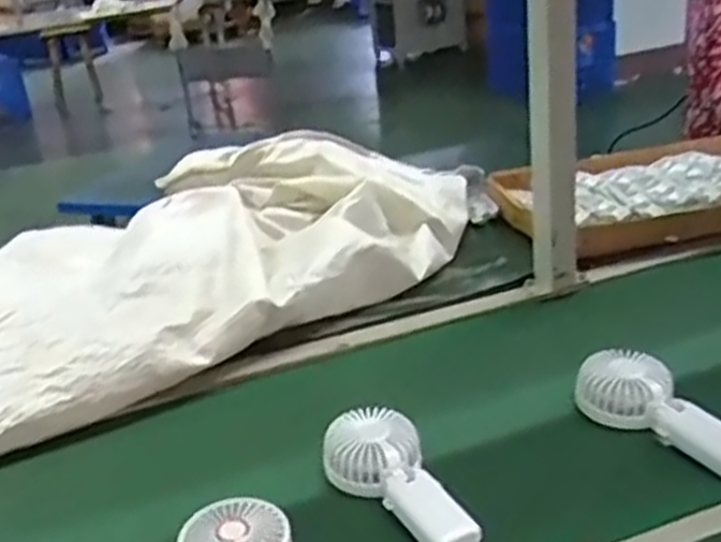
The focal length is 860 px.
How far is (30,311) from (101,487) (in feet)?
0.722

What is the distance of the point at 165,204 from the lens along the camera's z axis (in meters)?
1.070

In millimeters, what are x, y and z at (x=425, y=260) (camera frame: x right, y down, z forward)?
(82, -13, 1103)

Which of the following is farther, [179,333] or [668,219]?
[668,219]

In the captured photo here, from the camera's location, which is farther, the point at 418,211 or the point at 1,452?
the point at 418,211

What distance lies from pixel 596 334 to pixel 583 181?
0.899ft

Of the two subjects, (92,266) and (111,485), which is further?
(92,266)

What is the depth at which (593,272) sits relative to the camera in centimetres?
110.2

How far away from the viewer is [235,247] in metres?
1.022

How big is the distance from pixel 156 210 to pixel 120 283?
0.116 meters

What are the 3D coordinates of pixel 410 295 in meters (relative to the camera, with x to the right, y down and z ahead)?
(0.063, 0.032, 1.092)

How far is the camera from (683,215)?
1.200 metres

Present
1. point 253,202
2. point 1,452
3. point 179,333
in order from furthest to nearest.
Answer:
point 253,202 > point 179,333 > point 1,452

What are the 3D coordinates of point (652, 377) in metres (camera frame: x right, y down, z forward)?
(0.276, 0.101, 0.828)

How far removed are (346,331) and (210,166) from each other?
0.939ft

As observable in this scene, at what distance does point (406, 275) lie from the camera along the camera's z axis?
107.6cm

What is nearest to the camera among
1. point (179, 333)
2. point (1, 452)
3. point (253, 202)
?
point (1, 452)

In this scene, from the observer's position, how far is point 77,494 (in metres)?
0.887

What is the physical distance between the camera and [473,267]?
117.0 centimetres

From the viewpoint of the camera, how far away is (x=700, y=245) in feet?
4.040

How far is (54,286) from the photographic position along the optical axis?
98.8 cm

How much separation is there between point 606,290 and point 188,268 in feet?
1.739

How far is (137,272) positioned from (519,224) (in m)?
0.572
